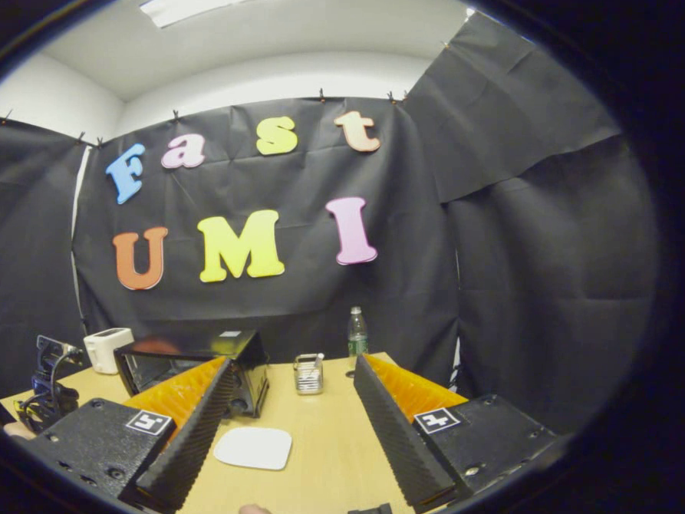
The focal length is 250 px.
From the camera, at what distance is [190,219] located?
917 millimetres

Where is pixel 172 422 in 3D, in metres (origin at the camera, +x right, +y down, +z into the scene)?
(-0.058, 0.071, 0.054)

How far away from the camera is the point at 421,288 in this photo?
99.7cm

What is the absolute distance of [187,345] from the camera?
461 millimetres

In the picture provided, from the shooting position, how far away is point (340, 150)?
1.083m

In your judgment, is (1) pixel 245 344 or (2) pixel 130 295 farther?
(2) pixel 130 295

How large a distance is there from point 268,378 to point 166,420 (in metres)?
0.720

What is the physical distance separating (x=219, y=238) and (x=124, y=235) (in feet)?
1.709

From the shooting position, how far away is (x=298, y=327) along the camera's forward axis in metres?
0.918

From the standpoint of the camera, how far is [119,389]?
1.352 ft

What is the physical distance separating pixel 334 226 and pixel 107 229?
1.149 m

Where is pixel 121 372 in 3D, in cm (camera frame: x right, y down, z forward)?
(-49.5, 31.2, 33.5)

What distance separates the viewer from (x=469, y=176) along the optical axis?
2.811 feet

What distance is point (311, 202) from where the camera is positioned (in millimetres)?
1022

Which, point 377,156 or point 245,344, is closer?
point 245,344

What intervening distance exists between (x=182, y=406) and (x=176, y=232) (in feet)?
3.512

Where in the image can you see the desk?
(327,459)

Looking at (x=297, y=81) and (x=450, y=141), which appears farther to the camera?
(x=297, y=81)
